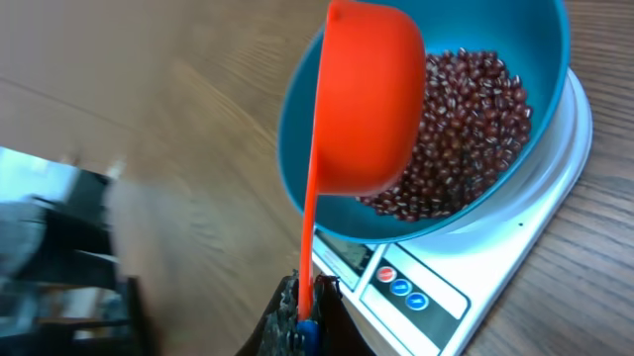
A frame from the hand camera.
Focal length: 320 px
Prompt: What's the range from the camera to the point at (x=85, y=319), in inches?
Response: 17.6 in

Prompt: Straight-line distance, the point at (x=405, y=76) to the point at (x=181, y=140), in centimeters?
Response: 59.5 cm

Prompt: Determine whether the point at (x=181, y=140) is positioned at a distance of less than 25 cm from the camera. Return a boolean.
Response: false

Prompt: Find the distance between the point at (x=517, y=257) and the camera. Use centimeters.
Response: 18.2 cm

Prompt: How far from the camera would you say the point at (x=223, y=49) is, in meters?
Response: 0.609 m

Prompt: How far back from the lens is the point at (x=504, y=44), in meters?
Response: 0.192 m

